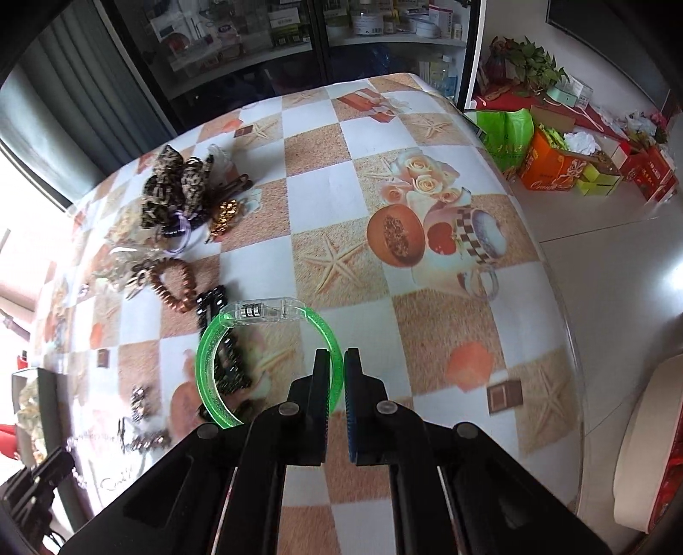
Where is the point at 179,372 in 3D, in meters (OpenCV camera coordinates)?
(-0.121, 0.064, 0.173)

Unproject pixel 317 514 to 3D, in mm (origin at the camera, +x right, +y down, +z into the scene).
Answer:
(-11, 147, 127)

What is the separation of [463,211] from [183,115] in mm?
842

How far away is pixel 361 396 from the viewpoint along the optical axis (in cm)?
8.8

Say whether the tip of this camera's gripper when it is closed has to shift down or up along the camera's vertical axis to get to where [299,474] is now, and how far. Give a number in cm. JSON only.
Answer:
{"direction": "down", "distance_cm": 8.1}

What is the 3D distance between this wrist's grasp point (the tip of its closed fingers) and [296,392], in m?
0.04

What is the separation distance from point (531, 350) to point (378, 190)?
16.7 cm

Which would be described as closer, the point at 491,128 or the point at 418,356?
the point at 418,356

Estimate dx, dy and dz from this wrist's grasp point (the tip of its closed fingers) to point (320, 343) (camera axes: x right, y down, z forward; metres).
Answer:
(-0.010, -0.003, 0.039)

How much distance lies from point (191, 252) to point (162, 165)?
10.9 cm

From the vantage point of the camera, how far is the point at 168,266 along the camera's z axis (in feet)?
0.65

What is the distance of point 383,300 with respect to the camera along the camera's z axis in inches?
6.71

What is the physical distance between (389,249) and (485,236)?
0.247 ft

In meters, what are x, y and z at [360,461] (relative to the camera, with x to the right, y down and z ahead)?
(0.008, 0.051, 0.066)

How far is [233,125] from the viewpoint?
0.932 feet

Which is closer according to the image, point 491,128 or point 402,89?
point 402,89

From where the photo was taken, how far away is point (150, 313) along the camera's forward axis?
0.20m

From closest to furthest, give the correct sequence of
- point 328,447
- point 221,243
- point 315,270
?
1. point 328,447
2. point 315,270
3. point 221,243

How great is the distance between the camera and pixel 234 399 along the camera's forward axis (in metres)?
0.16

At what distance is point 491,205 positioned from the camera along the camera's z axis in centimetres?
17.7

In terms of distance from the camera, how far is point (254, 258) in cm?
19.9

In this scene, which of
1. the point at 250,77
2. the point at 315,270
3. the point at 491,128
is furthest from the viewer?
the point at 491,128

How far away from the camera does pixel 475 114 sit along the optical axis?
0.65 meters

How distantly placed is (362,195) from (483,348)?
0.15m

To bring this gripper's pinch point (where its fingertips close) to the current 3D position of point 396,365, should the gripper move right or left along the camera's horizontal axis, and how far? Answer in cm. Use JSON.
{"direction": "right", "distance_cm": 3.7}

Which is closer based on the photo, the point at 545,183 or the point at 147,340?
the point at 147,340

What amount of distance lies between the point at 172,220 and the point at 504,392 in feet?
1.02
